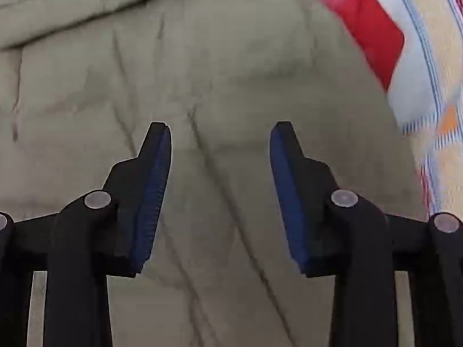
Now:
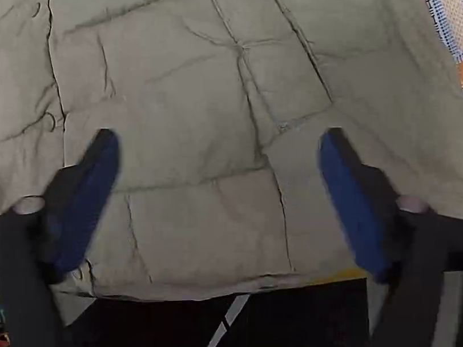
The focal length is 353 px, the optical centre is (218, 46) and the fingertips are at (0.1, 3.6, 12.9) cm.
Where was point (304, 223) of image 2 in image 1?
out of view
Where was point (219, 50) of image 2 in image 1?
[169, 290]
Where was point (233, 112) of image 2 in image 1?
out of view
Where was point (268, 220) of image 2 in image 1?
out of view
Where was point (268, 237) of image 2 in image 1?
out of view
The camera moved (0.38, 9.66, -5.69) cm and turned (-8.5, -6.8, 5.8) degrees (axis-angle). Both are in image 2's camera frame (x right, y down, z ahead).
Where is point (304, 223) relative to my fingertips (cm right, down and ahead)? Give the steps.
In image 1: out of view, so can't triangulate
Depth by eye ≈ 18.1 cm
Right of the camera ≈ 5.0 cm
Down from the camera ≈ 10.2 cm
From the fingertips = (right, down, depth) - fingertips = (5.0, 10.2, 18.1) - (0.1, 3.6, 12.9) = (4.9, 6.6, 5.2) cm
Between the fingers? no
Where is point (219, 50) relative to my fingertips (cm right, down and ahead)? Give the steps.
In image 1: (169, 290)
Lens distortion: too large to triangulate
Depth by eye ≈ 22.0 cm
Right of the camera = (x - centre x) × depth / focal length = (219 - 218) × 22.0 / 353 = 0.1 cm
Down from the camera = (y - centre y) × depth / focal length = (50 - 46) × 22.0 / 353 = 0.2 cm
From the fingertips = (right, down, depth) - fingertips = (0.1, 0.2, 22.0) - (0.1, 3.6, 12.9) = (0.0, -3.4, 9.1) cm
Between the fingers? no
